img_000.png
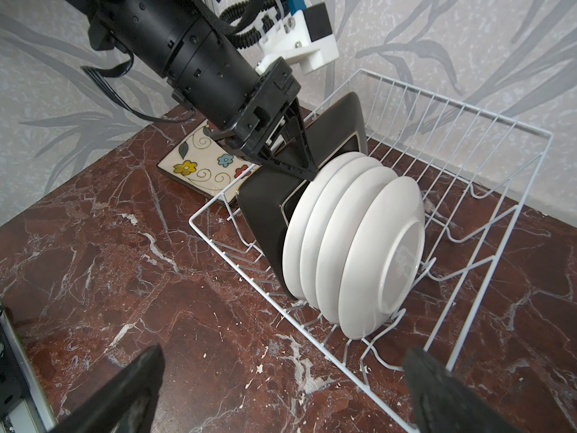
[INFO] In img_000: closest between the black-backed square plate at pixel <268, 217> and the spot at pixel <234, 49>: spot at pixel <234, 49>
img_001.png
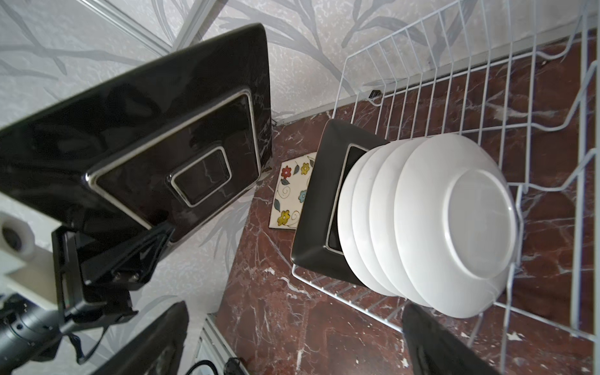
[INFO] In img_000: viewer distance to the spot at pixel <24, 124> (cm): 50.0
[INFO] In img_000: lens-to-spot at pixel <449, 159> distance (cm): 52.5
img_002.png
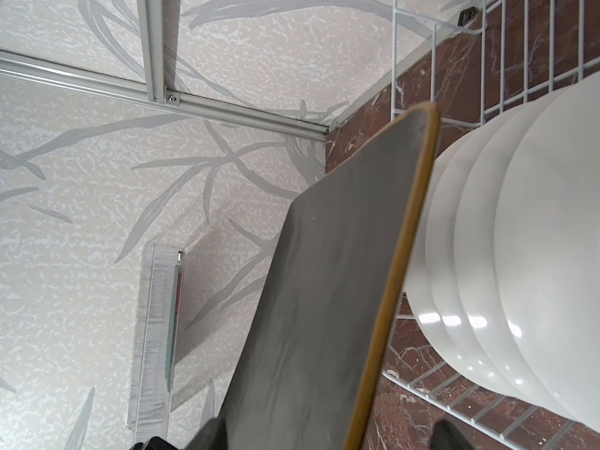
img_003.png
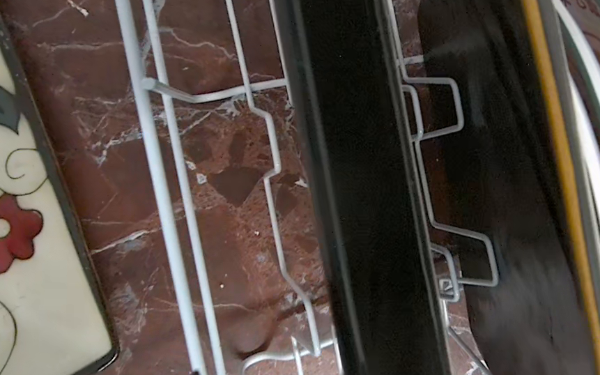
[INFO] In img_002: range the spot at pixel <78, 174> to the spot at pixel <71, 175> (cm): 1.1
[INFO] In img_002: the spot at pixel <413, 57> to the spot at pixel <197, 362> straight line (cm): 72.0
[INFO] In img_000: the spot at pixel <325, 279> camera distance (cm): 25.8
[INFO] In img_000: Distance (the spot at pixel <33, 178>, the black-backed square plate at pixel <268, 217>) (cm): 66.0
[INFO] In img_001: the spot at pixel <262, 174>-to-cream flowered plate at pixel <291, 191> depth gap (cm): 33.8
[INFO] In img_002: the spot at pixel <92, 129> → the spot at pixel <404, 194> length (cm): 79.5
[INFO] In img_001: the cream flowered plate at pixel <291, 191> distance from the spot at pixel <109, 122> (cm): 51.2
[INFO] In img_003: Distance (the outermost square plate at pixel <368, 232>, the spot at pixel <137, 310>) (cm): 23.1
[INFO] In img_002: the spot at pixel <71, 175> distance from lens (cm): 70.0
